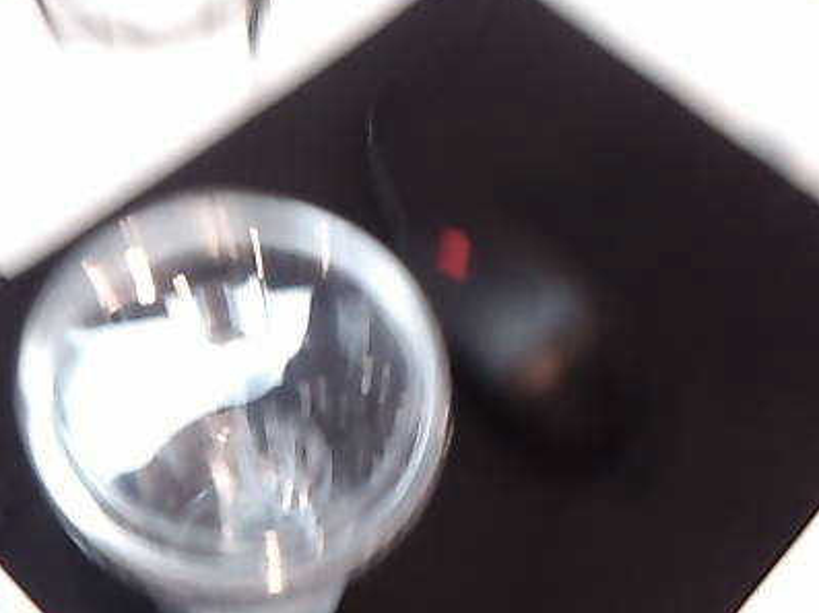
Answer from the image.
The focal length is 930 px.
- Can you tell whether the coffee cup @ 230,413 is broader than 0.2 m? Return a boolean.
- False
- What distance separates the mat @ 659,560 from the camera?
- About 33.7 cm from the camera.
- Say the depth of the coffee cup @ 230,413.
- It's about 20.8 cm away.
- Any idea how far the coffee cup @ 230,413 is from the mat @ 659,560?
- About 19.6 cm apart.
